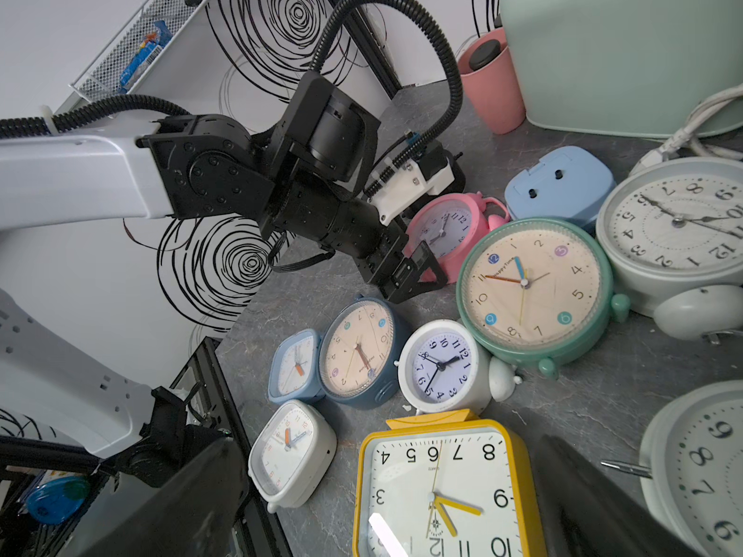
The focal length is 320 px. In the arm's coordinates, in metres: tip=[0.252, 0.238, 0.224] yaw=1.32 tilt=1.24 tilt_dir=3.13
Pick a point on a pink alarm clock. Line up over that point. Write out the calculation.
Pink alarm clock: pixel (451, 224)
Spot straight below the gripper: (541, 512)
Error right in the image ≈ -0.024 m
Error up in the image ≈ 0.265 m
Image right, in the arm's axes = (cos(yaw), sin(yaw)) = (cos(1.32), sin(1.32)) = (0.248, 0.969)
Image up, in the arm's axes = (-sin(yaw), cos(yaw)) = (-0.969, 0.248)
Move = error right × image right + error up × image up = -0.024 × (0.248, 0.969) + 0.265 × (-0.969, 0.248) = (-0.263, 0.042) m
New position = tip + move = (0.252, 0.238) + (-0.263, 0.042) = (-0.011, 0.280) m
Distance to move = √((-0.263)² + 0.042²) = 0.266 m
Lined up before moving (within 0.02 m)? 0.266 ≥ 0.02, so no
